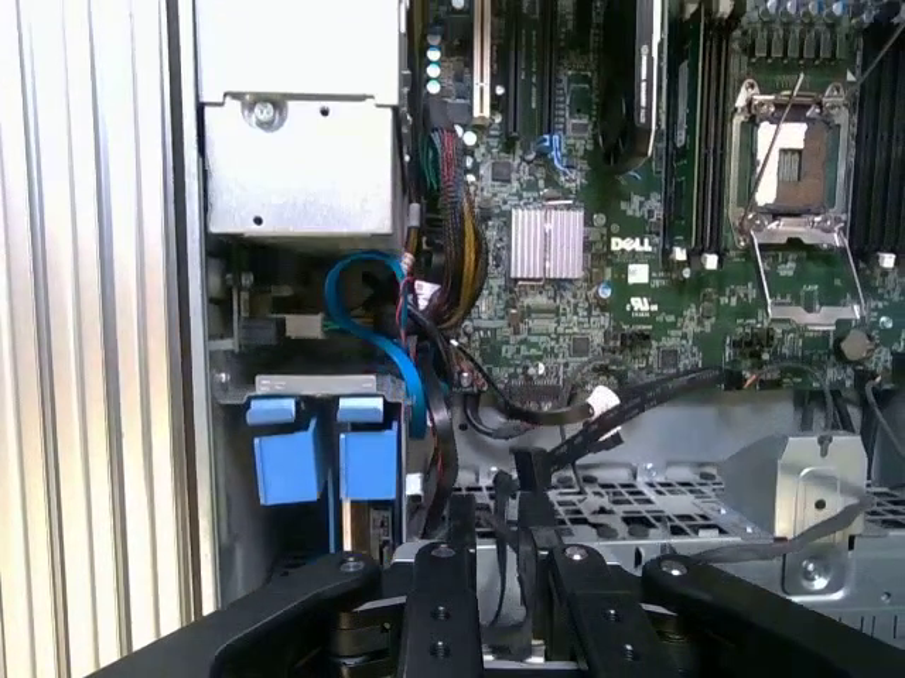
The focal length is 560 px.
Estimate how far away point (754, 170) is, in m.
0.339
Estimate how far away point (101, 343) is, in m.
0.346
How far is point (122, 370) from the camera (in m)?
0.348
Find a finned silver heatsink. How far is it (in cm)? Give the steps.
Position in the image: (547, 236)
Opposite edges: (511, 243), (583, 243)
Size in pixels = 583 - 511 = 72 px
Real size ~ 4.3 cm
Distance = focal length * real size / size in pixels = 560 * 4.3 / 72 = 33.4 cm
